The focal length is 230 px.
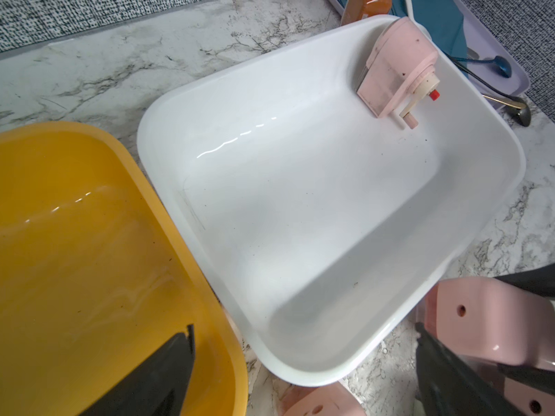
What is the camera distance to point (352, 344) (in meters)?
0.162

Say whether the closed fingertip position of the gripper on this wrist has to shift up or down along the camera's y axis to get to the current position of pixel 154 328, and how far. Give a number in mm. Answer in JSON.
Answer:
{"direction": "down", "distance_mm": 44}

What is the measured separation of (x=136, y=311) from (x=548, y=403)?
343mm

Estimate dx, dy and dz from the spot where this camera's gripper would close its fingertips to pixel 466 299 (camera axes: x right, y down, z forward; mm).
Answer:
(125, 9, 58)

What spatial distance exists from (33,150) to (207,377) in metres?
0.207

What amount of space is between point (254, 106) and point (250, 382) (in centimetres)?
25.3

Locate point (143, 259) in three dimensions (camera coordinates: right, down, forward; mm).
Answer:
(-119, 44, 221)

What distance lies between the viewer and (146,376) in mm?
73

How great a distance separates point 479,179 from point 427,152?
0.069 m

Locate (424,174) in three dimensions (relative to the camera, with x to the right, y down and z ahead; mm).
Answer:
(195, -41, 292)

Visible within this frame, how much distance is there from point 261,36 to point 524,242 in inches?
17.60

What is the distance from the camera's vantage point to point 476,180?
271 millimetres

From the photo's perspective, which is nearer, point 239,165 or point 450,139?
point 239,165

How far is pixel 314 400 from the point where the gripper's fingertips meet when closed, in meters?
0.089

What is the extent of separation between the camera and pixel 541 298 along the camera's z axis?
150mm

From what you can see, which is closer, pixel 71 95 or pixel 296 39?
pixel 71 95

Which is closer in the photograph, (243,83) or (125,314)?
(125,314)

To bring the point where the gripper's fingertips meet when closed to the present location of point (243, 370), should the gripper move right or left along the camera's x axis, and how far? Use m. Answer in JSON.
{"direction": "left", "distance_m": 0.029}

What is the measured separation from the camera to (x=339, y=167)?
27.6 centimetres

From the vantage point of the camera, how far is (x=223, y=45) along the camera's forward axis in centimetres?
31.5

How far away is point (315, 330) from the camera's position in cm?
21.7

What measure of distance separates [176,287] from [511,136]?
379 mm

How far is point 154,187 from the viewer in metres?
0.176

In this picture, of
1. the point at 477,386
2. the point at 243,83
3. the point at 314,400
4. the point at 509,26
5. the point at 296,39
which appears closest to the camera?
the point at 477,386

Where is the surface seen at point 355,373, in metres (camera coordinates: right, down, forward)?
(0.074, 0.146, 0.211)

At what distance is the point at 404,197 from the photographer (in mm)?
276

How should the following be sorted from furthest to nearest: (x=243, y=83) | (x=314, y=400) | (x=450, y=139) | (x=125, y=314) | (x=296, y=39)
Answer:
(x=296, y=39) > (x=450, y=139) > (x=243, y=83) > (x=125, y=314) > (x=314, y=400)
